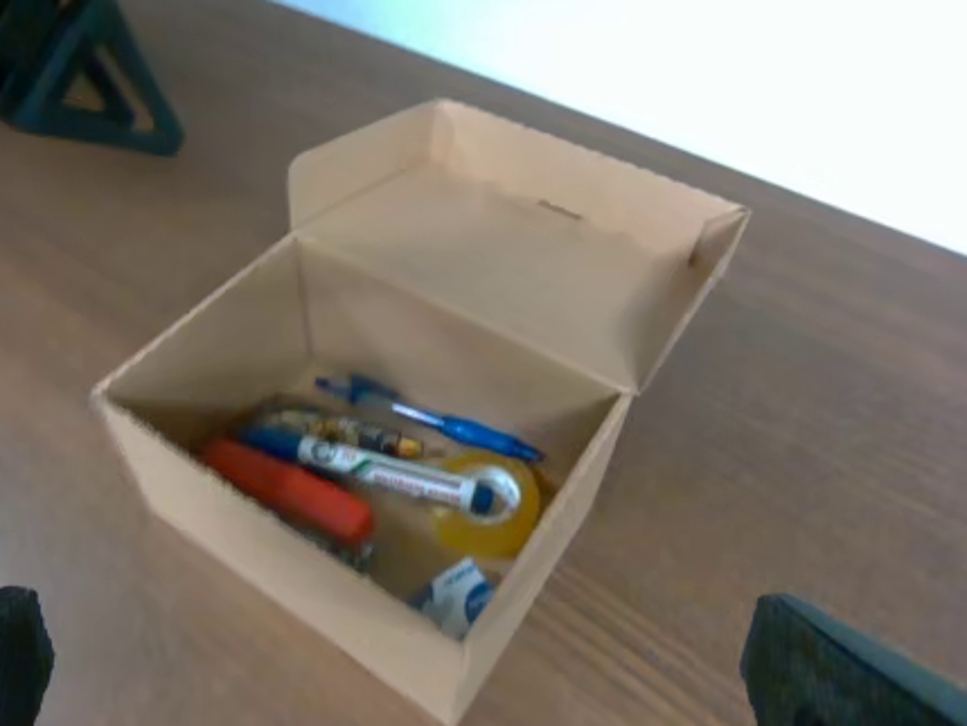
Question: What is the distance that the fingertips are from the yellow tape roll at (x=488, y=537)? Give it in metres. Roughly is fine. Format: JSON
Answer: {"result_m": 0.28}

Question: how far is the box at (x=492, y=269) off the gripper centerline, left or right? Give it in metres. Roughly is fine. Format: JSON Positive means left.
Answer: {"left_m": -0.05}

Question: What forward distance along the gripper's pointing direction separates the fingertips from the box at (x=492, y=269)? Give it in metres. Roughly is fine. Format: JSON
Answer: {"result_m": 0.29}

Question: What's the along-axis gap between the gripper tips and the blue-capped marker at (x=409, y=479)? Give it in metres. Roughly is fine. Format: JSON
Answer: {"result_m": 0.23}

